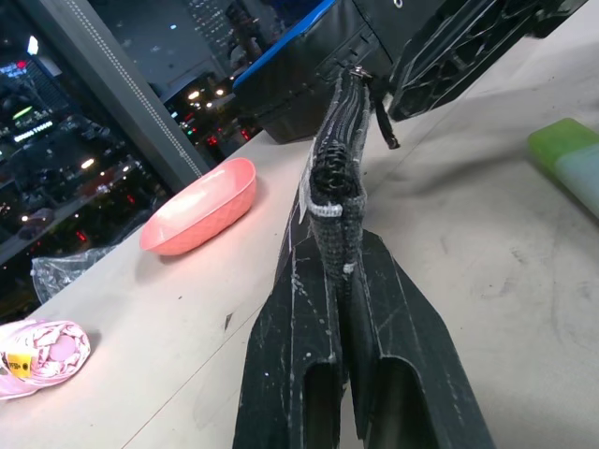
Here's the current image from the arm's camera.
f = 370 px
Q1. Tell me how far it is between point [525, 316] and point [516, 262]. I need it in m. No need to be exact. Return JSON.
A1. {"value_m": 0.03}

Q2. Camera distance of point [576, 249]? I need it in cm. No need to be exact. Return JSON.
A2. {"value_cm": 15}

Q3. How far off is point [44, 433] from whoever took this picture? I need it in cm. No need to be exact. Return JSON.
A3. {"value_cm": 25}

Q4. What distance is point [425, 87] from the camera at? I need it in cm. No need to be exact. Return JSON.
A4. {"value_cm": 17}

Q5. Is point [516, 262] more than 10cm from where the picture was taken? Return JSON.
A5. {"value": true}

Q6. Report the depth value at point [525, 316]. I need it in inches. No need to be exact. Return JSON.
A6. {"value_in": 6}

